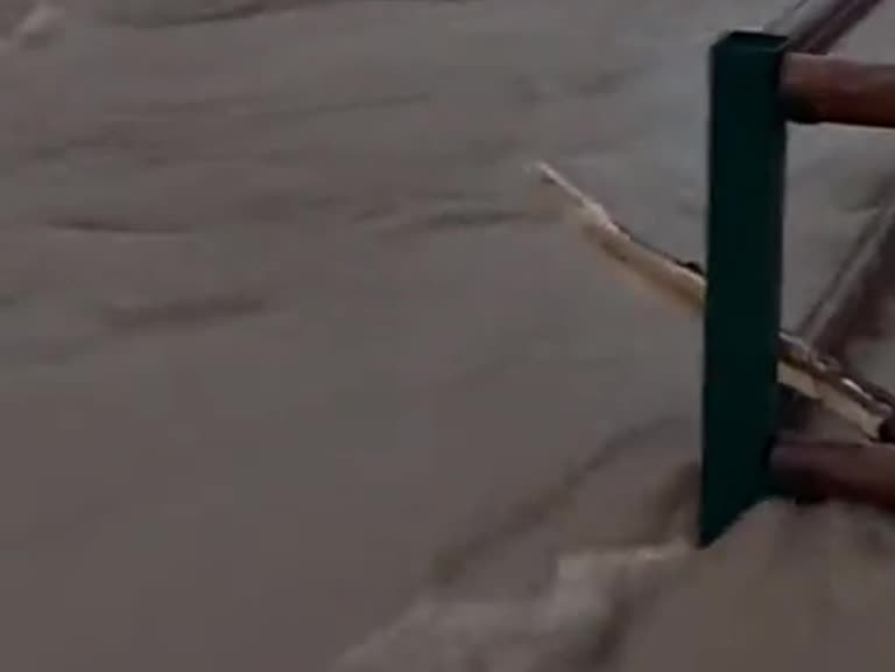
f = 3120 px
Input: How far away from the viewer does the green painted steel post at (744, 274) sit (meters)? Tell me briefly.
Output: It's about 4.68 meters away.
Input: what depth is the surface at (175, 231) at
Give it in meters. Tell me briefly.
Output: The depth is 5.87 meters.
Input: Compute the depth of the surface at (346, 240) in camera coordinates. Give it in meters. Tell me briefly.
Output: Estimated at 5.83 meters.
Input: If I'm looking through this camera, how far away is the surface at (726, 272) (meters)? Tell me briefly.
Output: Around 4.68 meters.
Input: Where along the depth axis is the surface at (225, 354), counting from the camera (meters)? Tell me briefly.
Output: About 5.39 meters from the camera.
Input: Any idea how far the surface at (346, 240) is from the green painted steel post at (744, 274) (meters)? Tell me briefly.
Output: They're about 1.37 meters apart.
